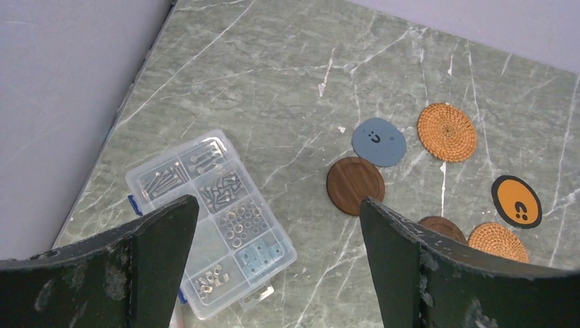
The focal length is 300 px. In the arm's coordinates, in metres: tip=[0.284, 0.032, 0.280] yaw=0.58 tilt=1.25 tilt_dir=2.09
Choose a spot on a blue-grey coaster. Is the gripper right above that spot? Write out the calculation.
Blue-grey coaster: pixel (379, 143)
Where the gripper would land: (254, 245)
Offset right in the image ≈ 0.193 m
Offset up in the image ≈ 0.165 m
Image right, in the arm's axes = (cos(yaw), sin(yaw)) = (cos(0.58), sin(0.58)) = (0.836, 0.548)
Image up, in the arm's axes = (-sin(yaw), cos(yaw)) = (-0.548, 0.836)
Move = offset right × image right + offset up × image up = 0.193 × (0.836, 0.548) + 0.165 × (-0.548, 0.836) = (0.071, 0.244) m
Target = tip + move = (0.284, 0.032) + (0.071, 0.244) = (0.355, 0.276) m
Distance to move = √(0.071² + 0.244²) = 0.254 m
Lined up (within 0.02 m)? 0.254 ≥ 0.02, so no
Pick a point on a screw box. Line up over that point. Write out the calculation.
Screw box: pixel (242, 251)
Where the gripper would land: (254, 245)
Offset right in the image ≈ -0.014 m
Offset up in the image ≈ -0.007 m
Image right, in the arm's axes = (cos(yaw), sin(yaw)) = (cos(0.58), sin(0.58)) = (0.836, 0.548)
Image up, in the arm's axes = (-sin(yaw), cos(yaw)) = (-0.548, 0.836)
Move = offset right × image right + offset up × image up = -0.014 × (0.836, 0.548) + (-0.007) × (-0.548, 0.836) = (-0.008, -0.014) m
Target = tip + move = (0.284, 0.032) + (-0.008, -0.014) = (0.276, 0.018) m
Distance to move = √((-0.008)² + (-0.014)²) = 0.016 m
Lined up before moving (within 0.02 m)? 0.016 < 0.02, so yes
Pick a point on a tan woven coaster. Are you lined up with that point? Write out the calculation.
Tan woven coaster: pixel (446, 129)
Where the gripper would land: (254, 245)
Offset right in the image ≈ 0.313 m
Offset up in the image ≈ 0.199 m
Image right, in the arm's axes = (cos(yaw), sin(yaw)) = (cos(0.58), sin(0.58)) = (0.836, 0.548)
Image up, in the arm's axes = (-sin(yaw), cos(yaw)) = (-0.548, 0.836)
Move = offset right × image right + offset up × image up = 0.313 × (0.836, 0.548) + 0.199 × (-0.548, 0.836) = (0.153, 0.338) m
Target = tip + move = (0.284, 0.032) + (0.153, 0.338) = (0.437, 0.370) m
Distance to move = √(0.153² + 0.338²) = 0.371 m
Lined up (within 0.02 m)? 0.371 ≥ 0.02, so no
